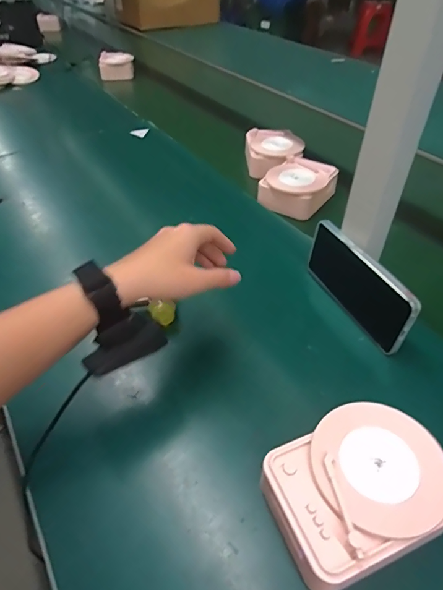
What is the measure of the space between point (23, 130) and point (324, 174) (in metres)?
1.10

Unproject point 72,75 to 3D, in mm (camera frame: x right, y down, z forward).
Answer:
(-479, -707, 1294)

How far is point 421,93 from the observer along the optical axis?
1.156 ft

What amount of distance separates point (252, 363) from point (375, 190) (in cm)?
24.7

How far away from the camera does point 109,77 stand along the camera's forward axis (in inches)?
48.44

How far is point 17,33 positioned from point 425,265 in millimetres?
1604

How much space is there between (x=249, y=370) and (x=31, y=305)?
0.28 metres

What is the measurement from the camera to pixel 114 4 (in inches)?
71.80

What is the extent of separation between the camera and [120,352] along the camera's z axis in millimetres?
331

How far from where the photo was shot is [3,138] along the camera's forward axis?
1.29 meters

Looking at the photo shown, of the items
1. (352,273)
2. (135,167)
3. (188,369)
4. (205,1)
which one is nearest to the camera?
(188,369)

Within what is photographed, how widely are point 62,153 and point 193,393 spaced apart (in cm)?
132.4

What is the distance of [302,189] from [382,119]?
0.28 m

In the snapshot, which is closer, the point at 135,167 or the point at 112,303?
the point at 112,303

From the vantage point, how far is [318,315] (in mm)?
506

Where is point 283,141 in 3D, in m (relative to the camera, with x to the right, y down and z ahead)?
(0.118, -0.291, 0.763)

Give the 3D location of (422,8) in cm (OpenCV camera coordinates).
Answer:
(15.9, -22.6, 31.8)

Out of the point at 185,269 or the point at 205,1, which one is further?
the point at 205,1

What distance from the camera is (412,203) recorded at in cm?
87.6

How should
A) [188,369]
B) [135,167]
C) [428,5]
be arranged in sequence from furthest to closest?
[135,167] → [188,369] → [428,5]

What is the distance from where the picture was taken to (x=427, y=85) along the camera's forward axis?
35.1 centimetres

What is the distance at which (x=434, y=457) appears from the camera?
30.8 cm

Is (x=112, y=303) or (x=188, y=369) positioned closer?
(x=112, y=303)
